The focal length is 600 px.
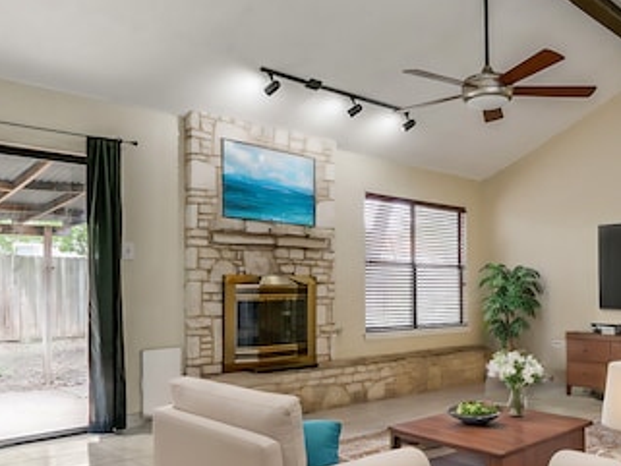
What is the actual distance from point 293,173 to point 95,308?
2.45 metres

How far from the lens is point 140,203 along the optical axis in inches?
228

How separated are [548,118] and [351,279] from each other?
3144 millimetres

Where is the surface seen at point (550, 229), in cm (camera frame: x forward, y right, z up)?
(774, 319, 4)

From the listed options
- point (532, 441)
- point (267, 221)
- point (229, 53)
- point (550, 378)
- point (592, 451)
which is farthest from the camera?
point (550, 378)

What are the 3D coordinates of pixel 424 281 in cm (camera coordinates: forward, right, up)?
(795, 155, -66)

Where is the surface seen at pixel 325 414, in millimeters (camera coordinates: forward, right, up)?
(6163, 171, -1928)

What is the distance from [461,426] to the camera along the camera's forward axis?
3.77 meters

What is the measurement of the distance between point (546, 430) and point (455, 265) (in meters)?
4.80

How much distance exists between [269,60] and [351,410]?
11.7ft

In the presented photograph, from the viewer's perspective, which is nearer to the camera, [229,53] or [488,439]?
[488,439]

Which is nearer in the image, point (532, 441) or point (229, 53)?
point (532, 441)

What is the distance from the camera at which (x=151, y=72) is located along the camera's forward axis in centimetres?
539

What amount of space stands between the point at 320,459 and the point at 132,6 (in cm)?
366

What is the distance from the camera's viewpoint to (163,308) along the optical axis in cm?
578

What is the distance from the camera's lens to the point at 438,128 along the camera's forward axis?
281 inches

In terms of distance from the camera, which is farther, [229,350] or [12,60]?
[229,350]

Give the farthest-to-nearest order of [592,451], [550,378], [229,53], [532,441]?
[550,378]
[229,53]
[592,451]
[532,441]

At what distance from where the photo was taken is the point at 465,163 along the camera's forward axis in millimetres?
8107

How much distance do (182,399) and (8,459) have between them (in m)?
2.89

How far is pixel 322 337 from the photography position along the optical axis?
664 centimetres

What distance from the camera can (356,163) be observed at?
24.1 feet

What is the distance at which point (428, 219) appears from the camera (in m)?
8.08
